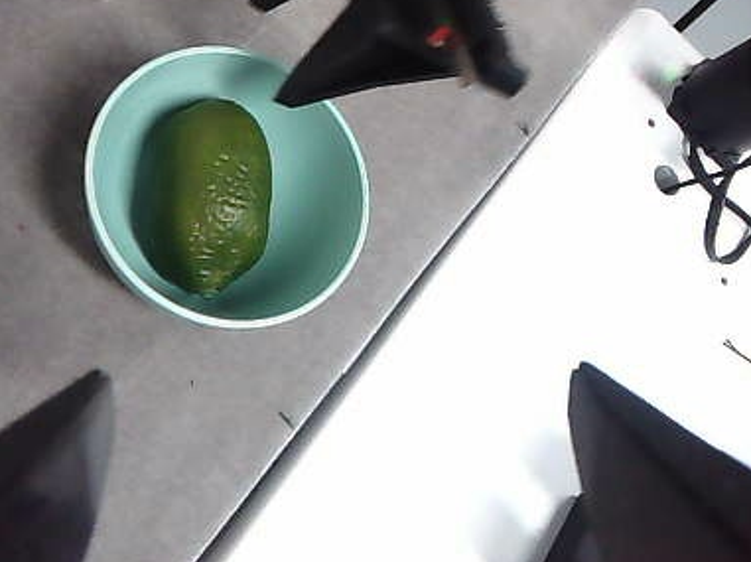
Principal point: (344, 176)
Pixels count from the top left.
Relative to the camera, what is the 3D location of the avocado? Give three values in inches along the axes x forward, y left, z up. Answer: [14.4, 2.1, -0.3]
